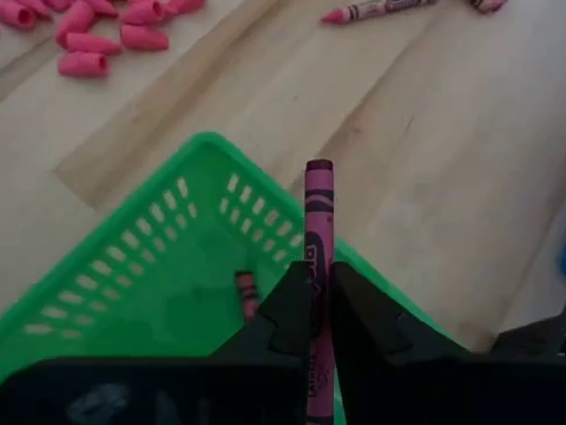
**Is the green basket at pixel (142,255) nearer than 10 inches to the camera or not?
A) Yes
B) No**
A

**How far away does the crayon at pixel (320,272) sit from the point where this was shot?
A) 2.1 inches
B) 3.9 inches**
B

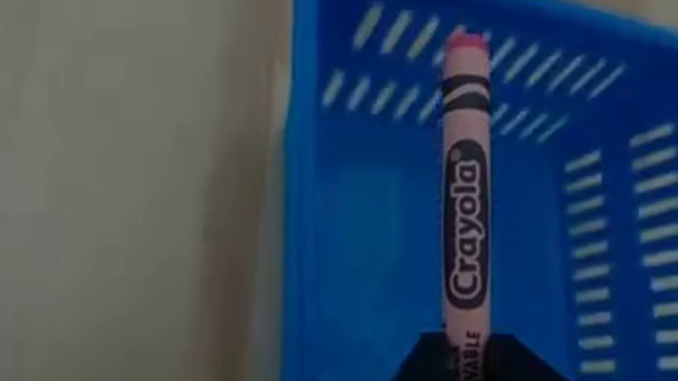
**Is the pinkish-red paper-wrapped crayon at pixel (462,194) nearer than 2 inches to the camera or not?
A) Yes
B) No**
B

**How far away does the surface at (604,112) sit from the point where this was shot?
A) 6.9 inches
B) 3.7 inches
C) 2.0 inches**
A

